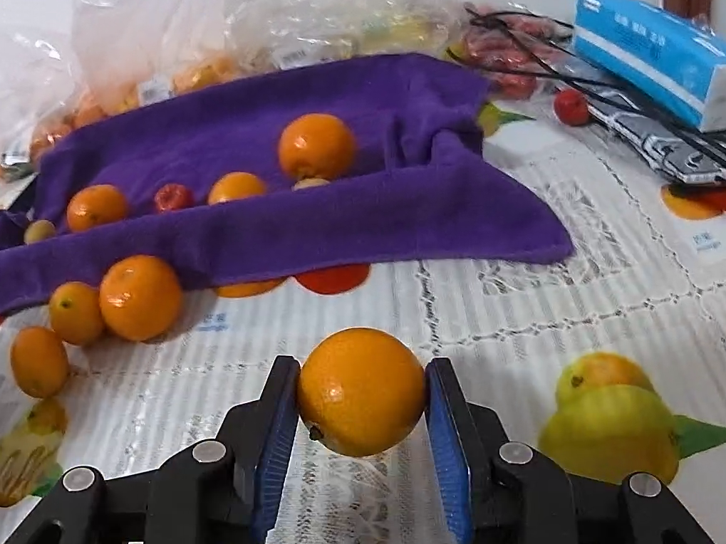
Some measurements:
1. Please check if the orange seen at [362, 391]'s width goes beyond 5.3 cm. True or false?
False.
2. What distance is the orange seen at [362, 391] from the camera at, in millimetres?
Depth: 101 mm.
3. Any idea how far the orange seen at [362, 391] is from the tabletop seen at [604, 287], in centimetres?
Roughly 12.8 cm.
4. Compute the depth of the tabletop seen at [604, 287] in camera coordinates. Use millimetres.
Looks like 171 mm.
